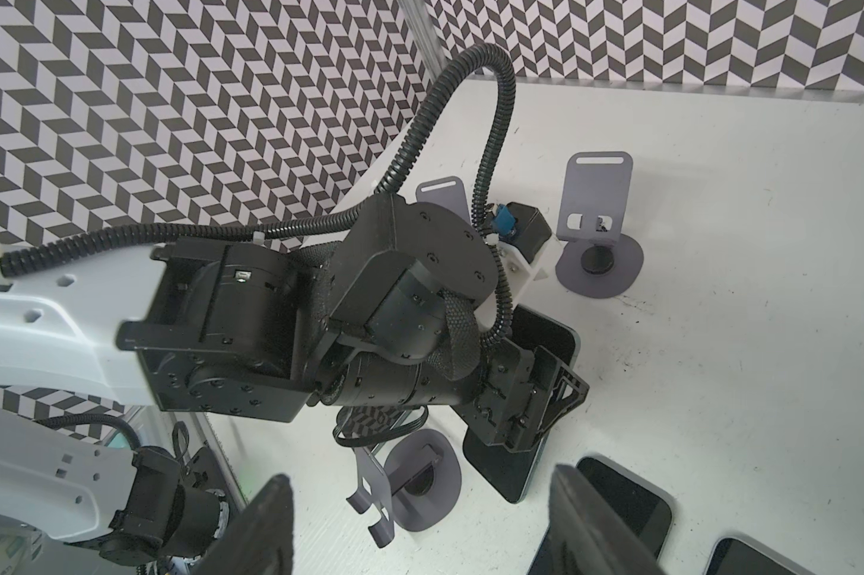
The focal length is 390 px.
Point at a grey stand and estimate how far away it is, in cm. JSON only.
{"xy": [602, 258], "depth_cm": 42.6}
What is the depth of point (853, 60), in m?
0.399
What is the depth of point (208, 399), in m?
0.198
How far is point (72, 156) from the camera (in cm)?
52.2
